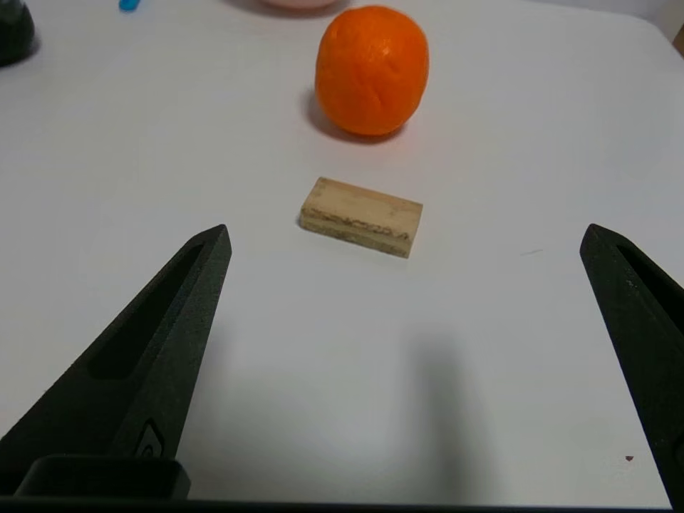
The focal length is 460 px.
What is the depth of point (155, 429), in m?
0.08
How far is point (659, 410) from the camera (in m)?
0.08
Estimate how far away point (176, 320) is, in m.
0.09
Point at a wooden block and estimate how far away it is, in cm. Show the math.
Location: (362, 216)
Opposite edges: (305, 200), (416, 232)
Size in pixels = √((416 − 305)² + (232 − 200)²) = 116 px
Physical size ≈ 6.3 cm
Distance = focal length × physical size ÷ size in pixels = 460 × 6.3 ÷ 116 = 25.0 cm
